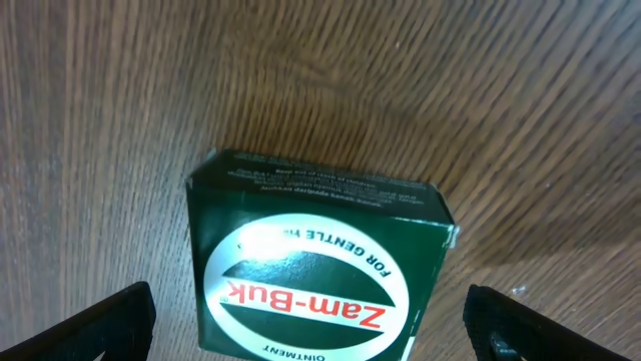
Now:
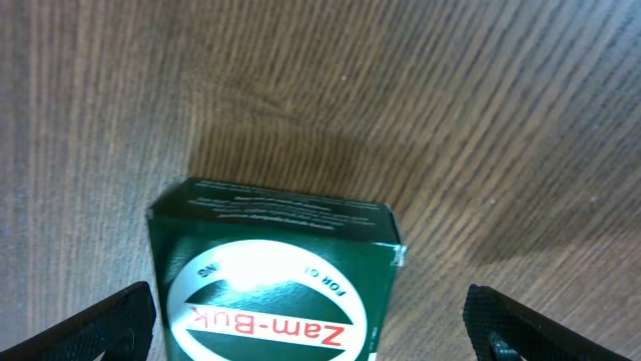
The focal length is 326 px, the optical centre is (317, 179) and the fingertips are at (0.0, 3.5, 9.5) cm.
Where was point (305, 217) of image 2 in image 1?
[351, 192]
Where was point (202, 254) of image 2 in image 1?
[243, 226]
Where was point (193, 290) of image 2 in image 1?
[231, 263]
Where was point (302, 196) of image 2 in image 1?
[344, 172]
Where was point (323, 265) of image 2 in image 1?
[369, 243]
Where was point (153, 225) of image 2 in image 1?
[192, 194]
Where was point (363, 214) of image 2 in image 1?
[409, 192]
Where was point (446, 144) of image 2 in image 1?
[503, 121]
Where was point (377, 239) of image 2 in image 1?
[427, 218]
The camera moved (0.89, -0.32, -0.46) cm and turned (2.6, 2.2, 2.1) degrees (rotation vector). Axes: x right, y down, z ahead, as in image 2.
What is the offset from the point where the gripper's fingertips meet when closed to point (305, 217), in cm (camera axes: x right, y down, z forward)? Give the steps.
Same point in image 1: (351, 192)
Lens distortion: small
Corrected for the turn = (351, 192) rotated by (-2.6, -2.2, -2.1) degrees = (339, 206)
Disparity in x = 339 - 305 = 34 px
Pixels from centre = 339 - 317 = 22 px
Depth = (focal length * move right - pixels from centre * move ahead) / disparity = (326 * 0.89 - 22 * (-0.46)) / 34 = (290.14 - (-10.12)) / 34 = 300.26 / 34 = 8.8 cm
Right of the camera = (x - centre x) * depth / focal length = (305 - 317) * 8.8 / 326 = -0.3 cm
Down from the camera = (y - centre y) * depth / focal length = (217 - 179) * 8.8 / 326 = 1.0 cm
Offset = (right, down, depth) - fingertips = (-0.3, 1.0, 8.8) - (0.0, 3.5, 9.5) = (-0.3, -2.5, -0.7) cm
Is that point where the fingertips would close? no
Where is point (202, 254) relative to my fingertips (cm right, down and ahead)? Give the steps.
Same point in image 1: (243, 226)
Lens distortion: small
Corrected for the turn = (243, 226) rotated by (-2.6, -2.2, -2.1) degrees = (231, 245)
Disparity in x = 231 - 202 = 29 px
Pixels from centre = 231 - 317 = -86 px
Depth = (focal length * move right - pixels from centre * move ahead) / disparity = (326 * 0.89 - (-86) * (-0.46)) / 29 = (290.14 - 39.56) / 29 = 250.58 / 29 = 8.6 cm
Right of the camera = (x - centre x) * depth / focal length = (202 - 317) * 8.6 / 326 = -3.0 cm
Down from the camera = (y - centre y) * depth / focal length = (254 - 179) * 8.6 / 326 = 2.0 cm
Offset = (right, down, depth) - fingertips = (-3.0, 2.0, 8.6) - (0.0, 3.5, 9.5) = (-3.0, -1.5, -0.9) cm
Is that point where the fingertips would close? maybe
